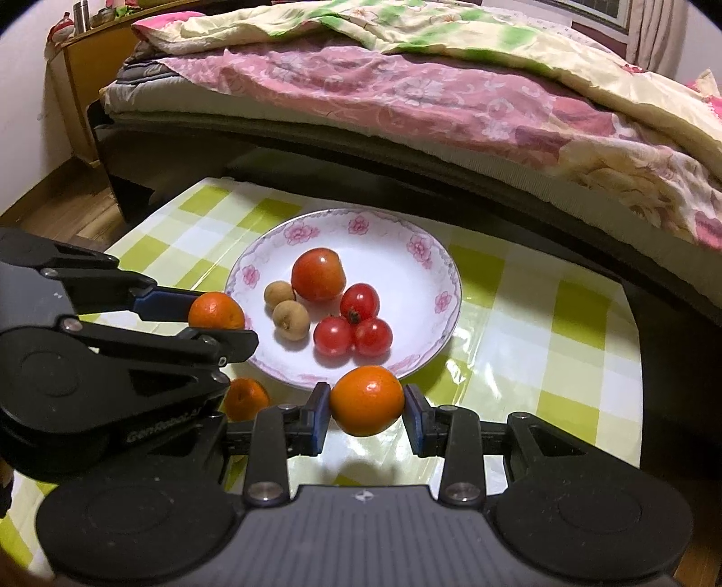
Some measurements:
Tell me which of the surface at (x=264, y=104) and the surface at (x=184, y=131) sits nearer to the lens.
the surface at (x=264, y=104)
Compare the depth of the surface at (x=202, y=288) and the surface at (x=212, y=458); which is closer to the camera?
the surface at (x=212, y=458)
If I'm looking through this camera, how far away is the surface at (x=173, y=296)?
about 15.2 cm
does the surface at (x=381, y=171) sit further than 21 cm away from the lens
Reply YES or NO.
YES
